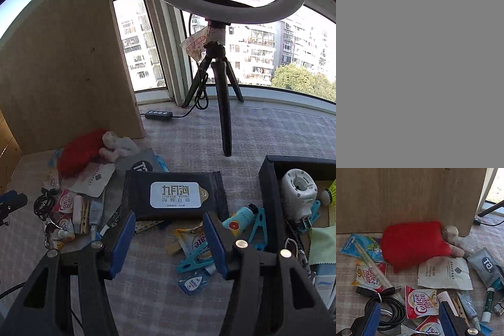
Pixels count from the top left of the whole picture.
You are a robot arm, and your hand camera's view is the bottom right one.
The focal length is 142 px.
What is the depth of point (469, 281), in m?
0.238
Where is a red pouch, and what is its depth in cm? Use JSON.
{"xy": [414, 246], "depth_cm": 24.1}
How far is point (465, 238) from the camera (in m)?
0.283
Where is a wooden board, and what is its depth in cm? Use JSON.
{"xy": [370, 171], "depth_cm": 20.8}
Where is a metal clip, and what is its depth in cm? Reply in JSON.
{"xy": [405, 335], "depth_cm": 18.0}
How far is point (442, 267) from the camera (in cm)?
25.7
